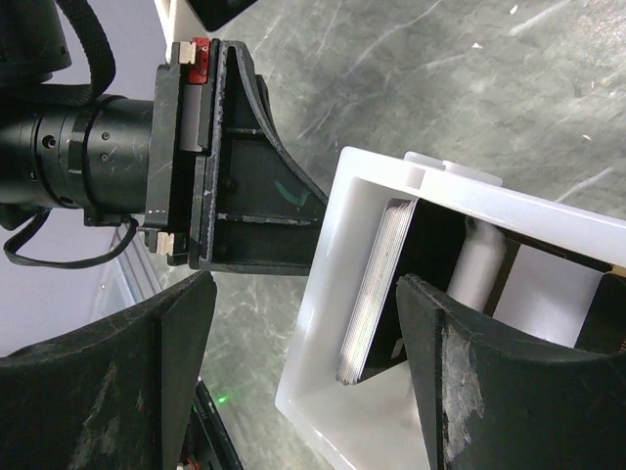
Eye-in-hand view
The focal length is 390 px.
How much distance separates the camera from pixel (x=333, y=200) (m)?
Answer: 0.148 m
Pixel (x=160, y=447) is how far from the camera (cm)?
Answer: 9.9 cm
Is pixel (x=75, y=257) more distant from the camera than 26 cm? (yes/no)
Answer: yes
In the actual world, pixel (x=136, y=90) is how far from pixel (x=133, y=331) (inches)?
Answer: 16.1 in
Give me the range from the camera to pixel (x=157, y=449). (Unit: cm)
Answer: 9.7 cm
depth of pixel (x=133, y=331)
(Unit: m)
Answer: 0.087 m
